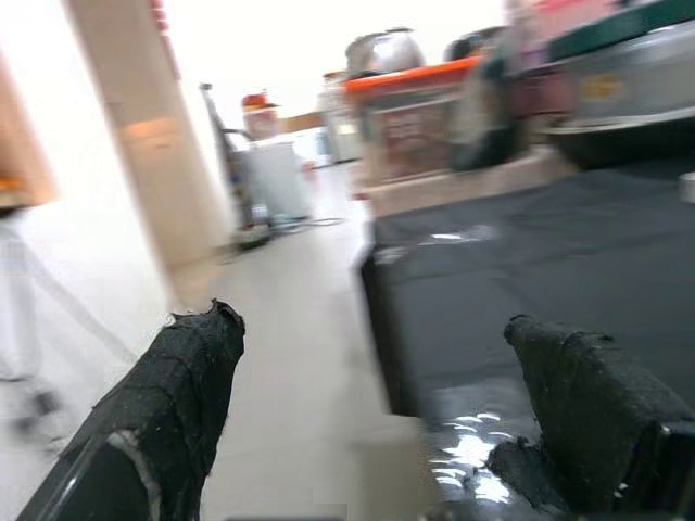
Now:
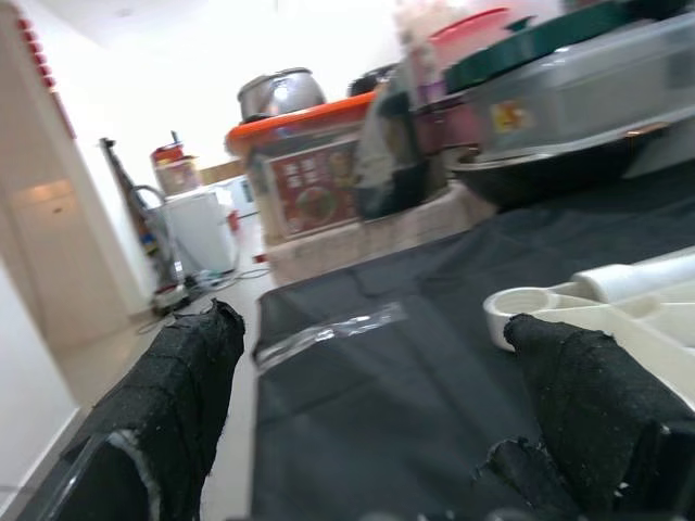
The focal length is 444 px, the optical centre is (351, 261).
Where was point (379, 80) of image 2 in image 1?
[478, 44]
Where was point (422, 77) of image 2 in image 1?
[525, 44]
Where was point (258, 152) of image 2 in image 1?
[367, 104]
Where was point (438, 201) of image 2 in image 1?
[521, 160]
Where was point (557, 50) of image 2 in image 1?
[663, 28]
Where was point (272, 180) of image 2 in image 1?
[377, 130]
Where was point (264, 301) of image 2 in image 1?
[376, 224]
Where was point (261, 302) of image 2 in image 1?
[373, 225]
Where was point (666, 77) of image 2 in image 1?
out of view
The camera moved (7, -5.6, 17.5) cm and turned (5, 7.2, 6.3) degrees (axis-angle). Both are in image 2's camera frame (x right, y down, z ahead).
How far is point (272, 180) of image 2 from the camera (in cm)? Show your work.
Match in image 1: (377, 130)
Lens distortion: small
With the camera's turn undone = (377, 130) rotated by (-5, -7.2, -6.3) degrees = (309, 172)
Shift in x = 309 - 272 = 37 px
Pixels from centre = 309 - 351 = -42 px
Depth = (focal length * move right - pixels from centre * move ahead) / shift = (444 * 7 - (-42) * 17.5) / 37 = (3108 - (-735)) / 37 = 3843 / 37 = 103.9 cm
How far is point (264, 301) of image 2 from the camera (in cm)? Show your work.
Match in image 1: (376, 224)
Lens distortion: small
With the camera's turn undone = (376, 224) rotated by (-5, -7.2, -6.3) degrees = (318, 263)
Shift in x = 318 - 264 = 54 px
Pixels from centre = 318 - 351 = -33 px
Depth = (focal length * move right - pixels from centre * move ahead) / shift = (444 * 7 - (-33) * 17.5) / 54 = (3108 - (-577.5)) / 54 = 3685.5 / 54 = 68.2 cm
